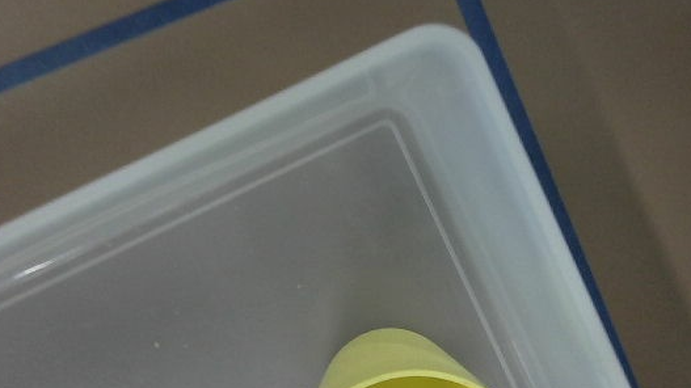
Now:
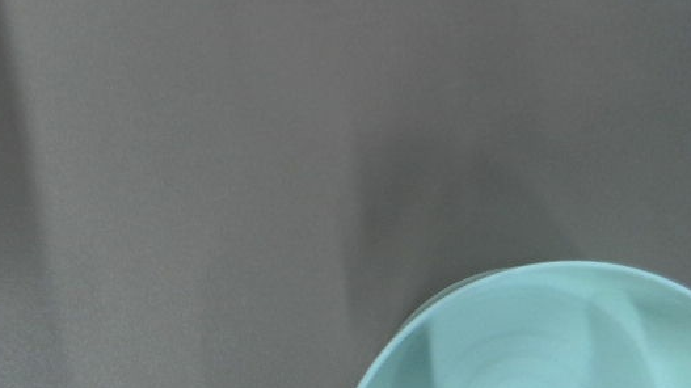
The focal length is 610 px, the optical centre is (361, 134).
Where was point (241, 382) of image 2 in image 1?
out of view
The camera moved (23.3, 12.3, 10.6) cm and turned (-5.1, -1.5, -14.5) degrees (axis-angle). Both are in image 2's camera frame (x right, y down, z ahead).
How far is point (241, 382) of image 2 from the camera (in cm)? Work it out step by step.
Same point in image 1: out of view, so can't triangulate
Depth by eye: about 19.3 cm
